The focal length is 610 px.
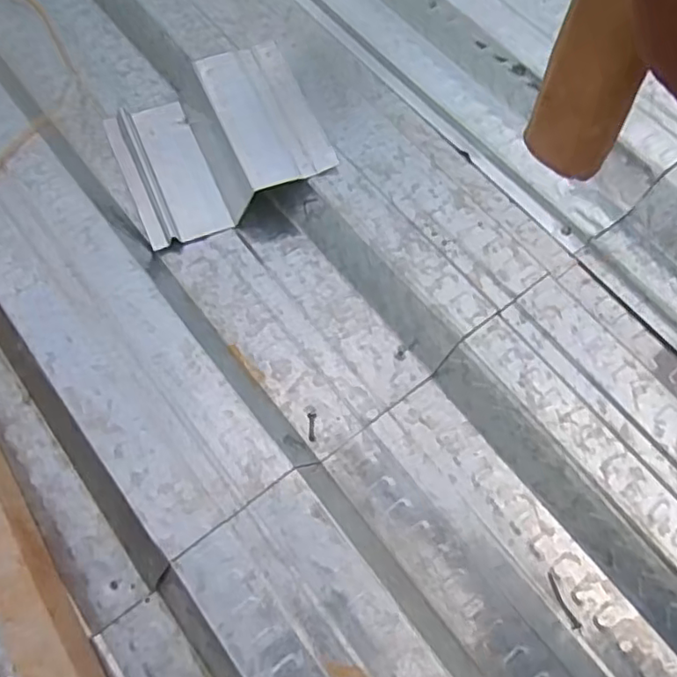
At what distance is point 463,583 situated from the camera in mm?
549

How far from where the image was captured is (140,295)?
1.961 ft

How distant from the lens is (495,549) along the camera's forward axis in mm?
563

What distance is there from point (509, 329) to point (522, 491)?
0.517 feet

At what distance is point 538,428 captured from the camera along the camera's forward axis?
561 mm

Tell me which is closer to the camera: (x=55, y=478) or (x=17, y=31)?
(x=55, y=478)

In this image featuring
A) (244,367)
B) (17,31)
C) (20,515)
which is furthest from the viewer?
(17,31)

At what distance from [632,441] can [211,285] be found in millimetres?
451

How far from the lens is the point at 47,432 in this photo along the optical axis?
1.911 feet

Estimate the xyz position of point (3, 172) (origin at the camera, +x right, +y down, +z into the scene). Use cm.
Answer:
(-36.2, -17.9, 65.6)

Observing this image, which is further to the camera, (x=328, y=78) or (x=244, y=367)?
(x=328, y=78)

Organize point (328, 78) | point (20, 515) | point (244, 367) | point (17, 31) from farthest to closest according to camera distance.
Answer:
1. point (17, 31)
2. point (328, 78)
3. point (244, 367)
4. point (20, 515)

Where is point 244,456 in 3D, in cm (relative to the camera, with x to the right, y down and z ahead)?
(-8.2, 10.3, 52.9)

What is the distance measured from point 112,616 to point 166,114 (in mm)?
576

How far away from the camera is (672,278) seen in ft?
2.281

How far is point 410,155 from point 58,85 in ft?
1.556

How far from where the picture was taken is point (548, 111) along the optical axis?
10.92 inches

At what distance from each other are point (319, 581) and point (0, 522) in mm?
263

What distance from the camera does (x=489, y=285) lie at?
24.24 inches

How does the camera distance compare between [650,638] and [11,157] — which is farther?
[11,157]

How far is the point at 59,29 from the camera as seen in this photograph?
83.0cm

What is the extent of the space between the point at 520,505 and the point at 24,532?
1.446 ft

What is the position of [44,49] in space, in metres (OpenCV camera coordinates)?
(-0.396, -0.389, 0.815)
